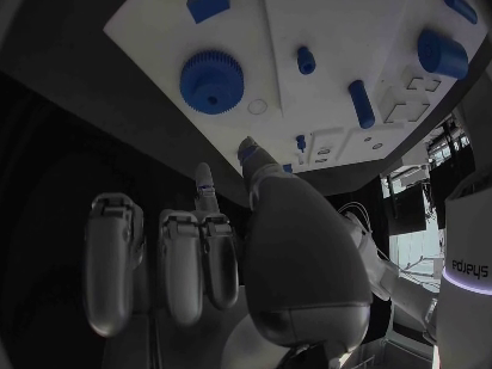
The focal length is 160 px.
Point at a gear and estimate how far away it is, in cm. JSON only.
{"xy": [211, 82], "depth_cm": 11.7}
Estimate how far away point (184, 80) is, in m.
0.119
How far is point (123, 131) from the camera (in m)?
0.190
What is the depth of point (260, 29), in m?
0.094
